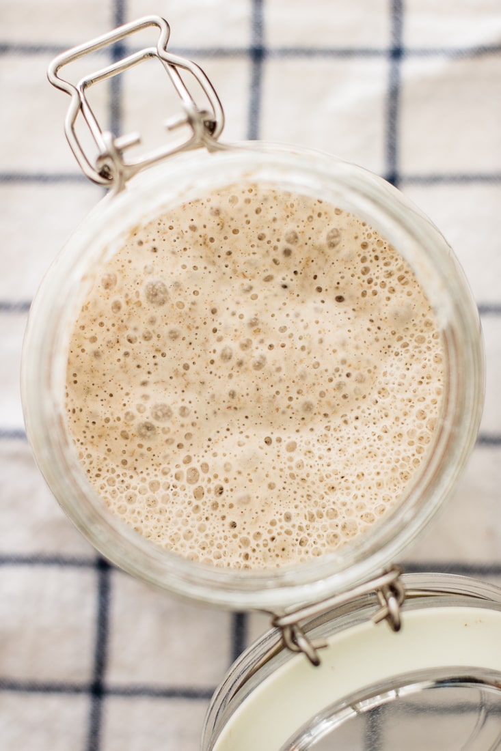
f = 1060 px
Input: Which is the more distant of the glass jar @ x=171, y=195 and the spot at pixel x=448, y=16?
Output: spot at pixel x=448, y=16
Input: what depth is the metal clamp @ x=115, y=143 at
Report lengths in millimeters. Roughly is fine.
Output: 220
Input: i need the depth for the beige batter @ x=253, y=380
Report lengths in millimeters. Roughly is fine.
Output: 245
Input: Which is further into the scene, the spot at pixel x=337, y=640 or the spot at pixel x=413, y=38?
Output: spot at pixel x=413, y=38
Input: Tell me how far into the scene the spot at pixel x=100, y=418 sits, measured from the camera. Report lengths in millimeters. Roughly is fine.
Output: 245
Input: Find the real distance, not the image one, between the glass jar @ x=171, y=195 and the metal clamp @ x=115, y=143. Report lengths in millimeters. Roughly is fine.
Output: 23
